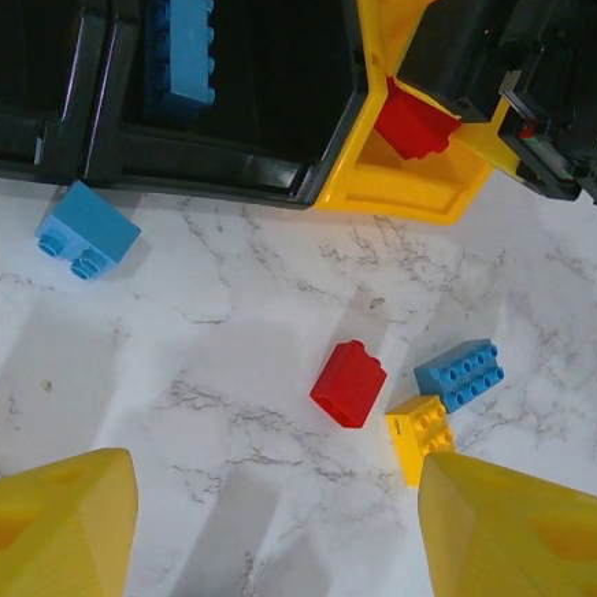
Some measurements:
Relative to the gripper's fingertips, the more distant of the blue lego at <85, 232> and the small yellow block at <419, 429> is the small yellow block.
The side of the image the red lego at <347, 389> must move toward to reach the blue lego at <85, 232> is the left.
In this shot, the vertical image direction of the blue lego at <85, 232> with respect to the red lego at <347, 389> is up.
